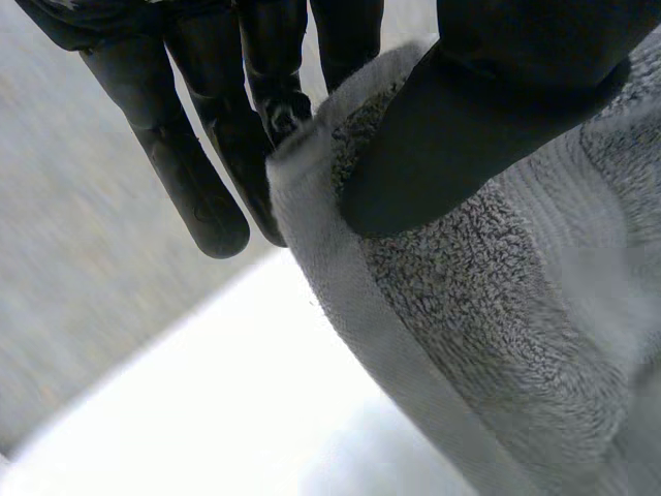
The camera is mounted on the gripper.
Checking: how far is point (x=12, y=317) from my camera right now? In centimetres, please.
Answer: Around 56.0 cm.
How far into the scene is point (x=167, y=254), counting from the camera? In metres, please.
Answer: Around 0.629 m.
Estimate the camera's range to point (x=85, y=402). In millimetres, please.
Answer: Around 608 mm.
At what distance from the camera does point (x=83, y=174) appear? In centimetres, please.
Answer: Around 57.0 cm.
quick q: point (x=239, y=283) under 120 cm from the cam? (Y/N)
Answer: Y.
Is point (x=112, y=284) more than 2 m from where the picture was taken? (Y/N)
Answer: N.
